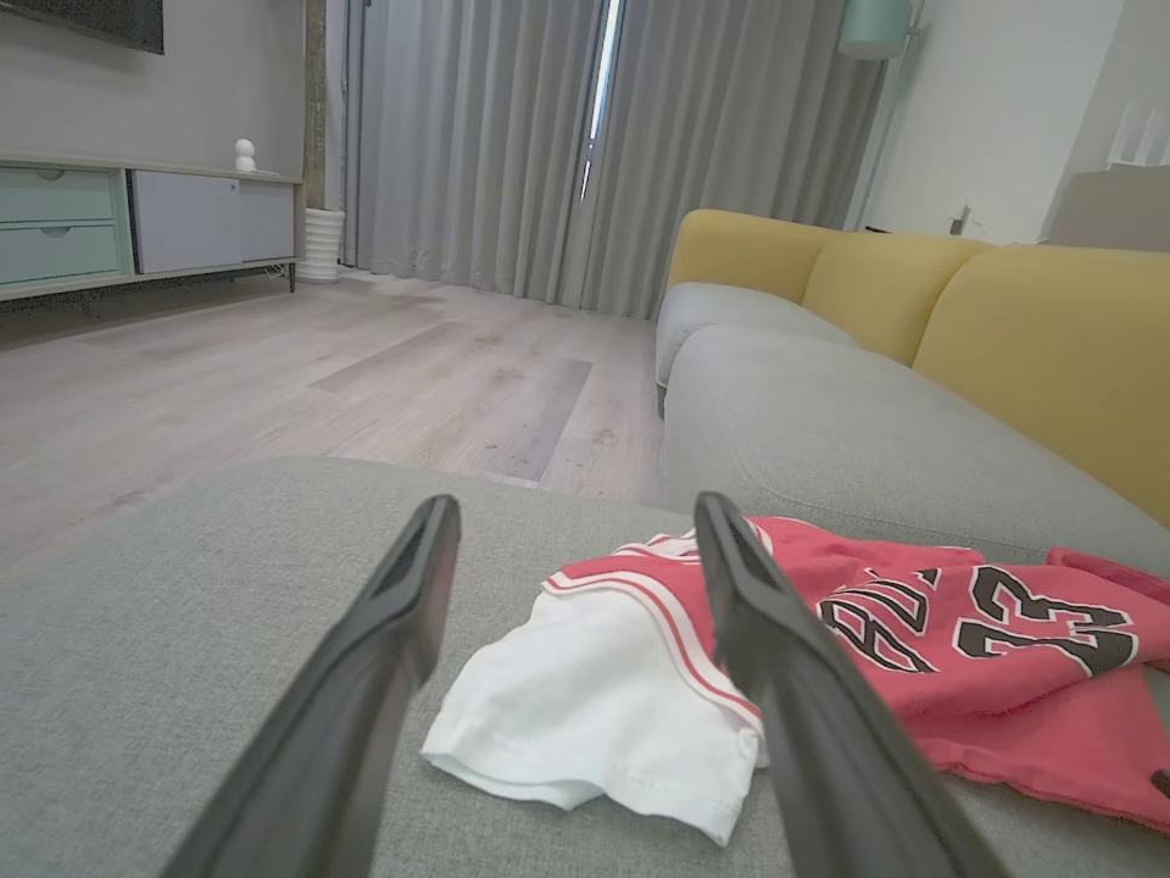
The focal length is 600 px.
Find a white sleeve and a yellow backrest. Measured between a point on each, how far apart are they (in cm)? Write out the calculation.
White sleeve: pixel (575, 721), depth ≈ 23.6 cm
Yellow backrest: pixel (1160, 361), depth ≈ 80.8 cm
Difference in the image plane ≈ 86.5 cm
Depth difference = 80.8 - 23.6 = 57.2 cm
Total distance = √(difference in the image plane² + depth difference²) = √(86.5² + 57.2²) = 103.7 cm
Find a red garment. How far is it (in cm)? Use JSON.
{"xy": [970, 635], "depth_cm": 31.1}
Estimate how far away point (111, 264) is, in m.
1.768
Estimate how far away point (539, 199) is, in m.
3.455
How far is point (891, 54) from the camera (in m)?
2.681
